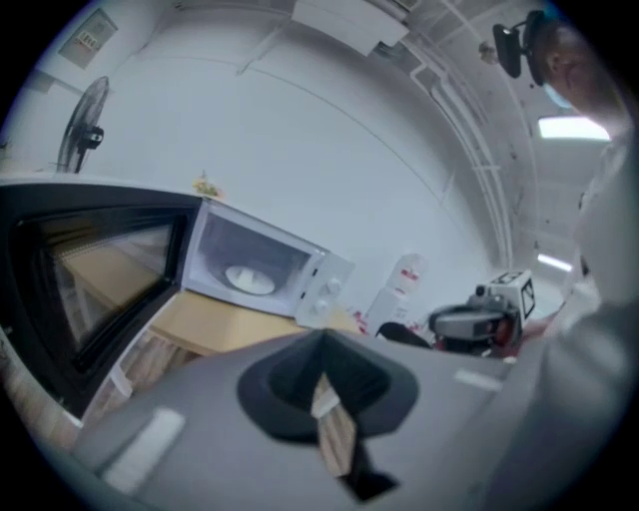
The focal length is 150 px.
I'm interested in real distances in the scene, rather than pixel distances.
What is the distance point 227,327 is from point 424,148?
2.452 m

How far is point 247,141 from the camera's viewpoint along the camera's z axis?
926mm

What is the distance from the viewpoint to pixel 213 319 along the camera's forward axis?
11.22 inches

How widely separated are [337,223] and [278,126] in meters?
0.952

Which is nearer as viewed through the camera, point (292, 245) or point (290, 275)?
point (292, 245)

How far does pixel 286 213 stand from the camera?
3.741 feet

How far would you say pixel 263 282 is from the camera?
1.456ft

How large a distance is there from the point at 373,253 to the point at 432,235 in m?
1.023

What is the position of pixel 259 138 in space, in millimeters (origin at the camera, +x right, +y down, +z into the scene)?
(-479, -898, 948)

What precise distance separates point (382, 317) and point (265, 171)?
65.82 inches

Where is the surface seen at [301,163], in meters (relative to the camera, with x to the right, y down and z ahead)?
(-0.161, -0.727, 1.091)

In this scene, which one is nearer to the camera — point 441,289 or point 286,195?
point 286,195

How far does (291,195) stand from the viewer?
1.123m

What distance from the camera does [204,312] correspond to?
287mm

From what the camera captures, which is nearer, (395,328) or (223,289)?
(223,289)

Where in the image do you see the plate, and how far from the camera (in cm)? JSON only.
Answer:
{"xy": [250, 279], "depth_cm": 41.0}

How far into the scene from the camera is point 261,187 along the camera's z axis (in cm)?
104.3

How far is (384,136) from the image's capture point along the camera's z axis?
4.142 ft
